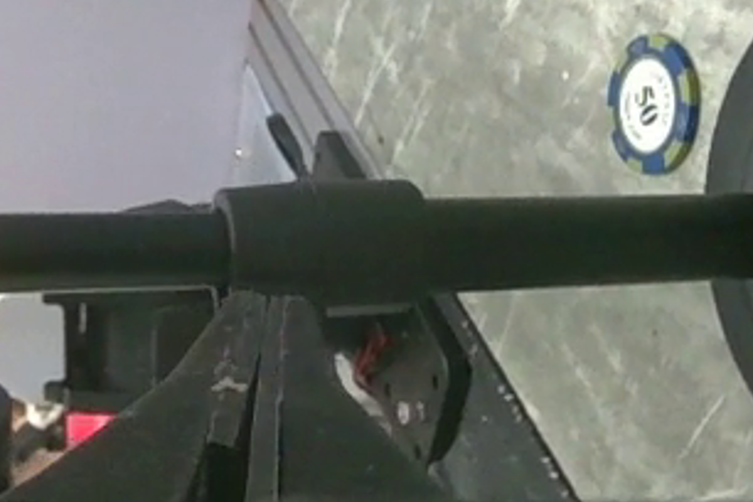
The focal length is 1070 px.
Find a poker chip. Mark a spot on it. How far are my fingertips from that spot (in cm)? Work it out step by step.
Where the fingertips would meet: pixel (268, 314), depth ~ 14.9 cm
Poker chip: pixel (655, 72), depth ~ 30.0 cm
Ahead = object depth - fingertip depth = 30.0 - 14.9 = 15.1 cm
Right of the fingertips ~ 10.3 cm
Down from the fingertips ~ -4.9 cm
Distance = sqrt(ahead**2 + right**2 + down**2) = sqrt(15.1**2 + 10.3**2 + (-4.9)**2) = 18.9 cm
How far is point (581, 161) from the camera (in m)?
0.344
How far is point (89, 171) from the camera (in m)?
0.775
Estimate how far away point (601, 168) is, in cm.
33.3
